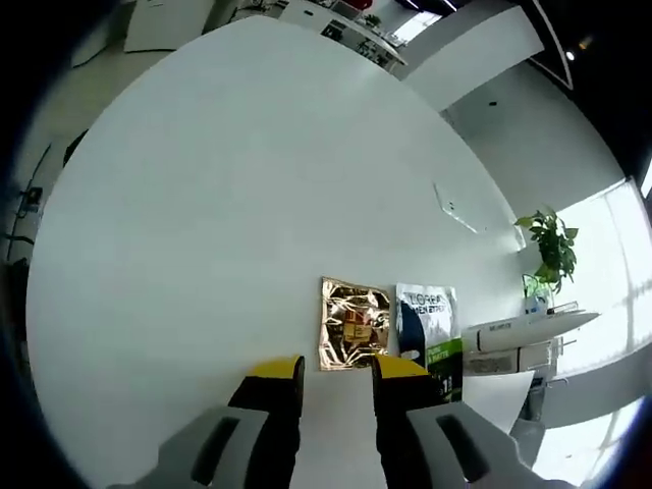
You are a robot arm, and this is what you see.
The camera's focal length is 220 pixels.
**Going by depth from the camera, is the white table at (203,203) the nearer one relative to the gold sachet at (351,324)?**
yes

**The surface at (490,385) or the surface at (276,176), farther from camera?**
surface at (490,385)

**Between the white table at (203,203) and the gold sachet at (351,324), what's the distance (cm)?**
12.4

